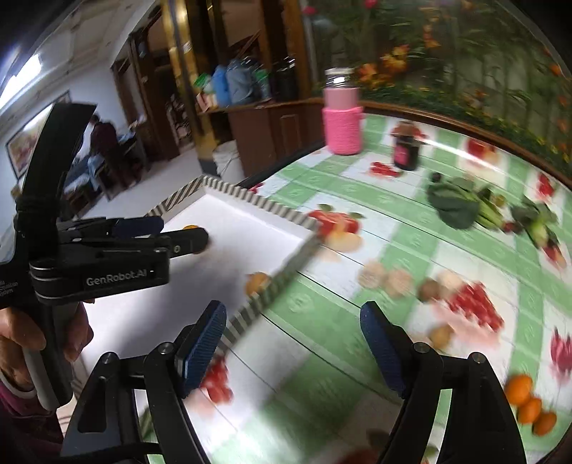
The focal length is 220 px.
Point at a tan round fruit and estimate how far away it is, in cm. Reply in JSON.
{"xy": [255, 279], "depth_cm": 22.8}
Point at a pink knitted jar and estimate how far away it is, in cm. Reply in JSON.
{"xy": [342, 127], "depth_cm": 38.3}
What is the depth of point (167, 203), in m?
0.293
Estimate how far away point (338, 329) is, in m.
0.183
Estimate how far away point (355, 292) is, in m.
0.208
